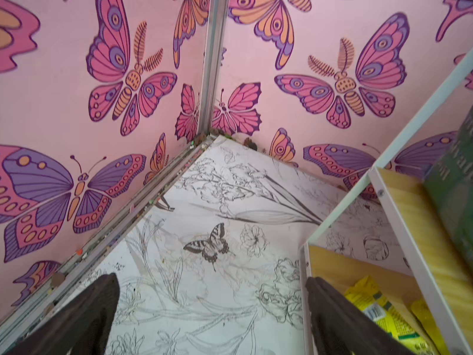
(1) How far must the arm move sideways so the gripper is aligned with the shelf plank located at (425, 248) in metres? Positive means right.
Solution: +0.172
(2) Does the TCP fall short of the shelf plank located at (425, 248) after 0.1 m along its heading? Answer yes or no.
Solution: no
